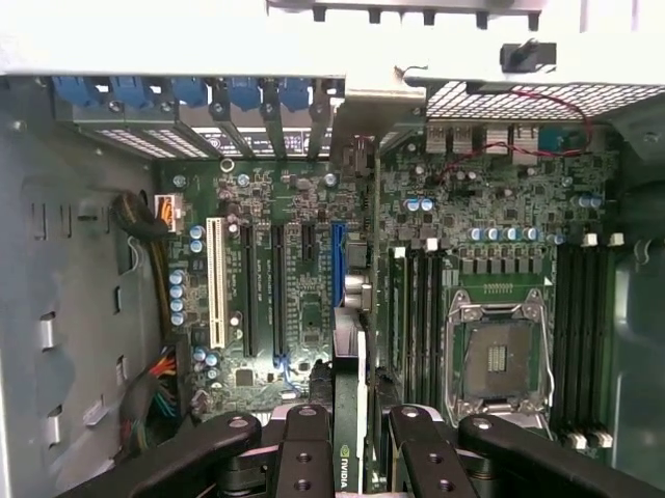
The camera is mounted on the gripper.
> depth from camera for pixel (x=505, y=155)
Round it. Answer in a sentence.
Pixel (x=505, y=155) sits about 10 inches away.
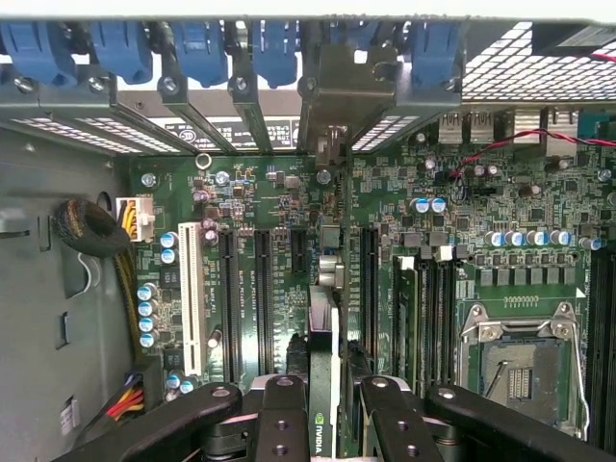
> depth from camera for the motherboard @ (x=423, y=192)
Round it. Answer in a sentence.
The motherboard @ (x=423, y=192) sits about 9 inches away.
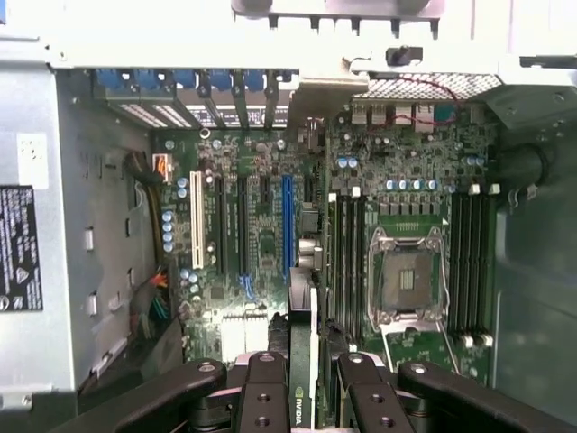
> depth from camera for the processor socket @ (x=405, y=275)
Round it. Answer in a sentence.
The processor socket @ (x=405, y=275) sits about 14 inches away.
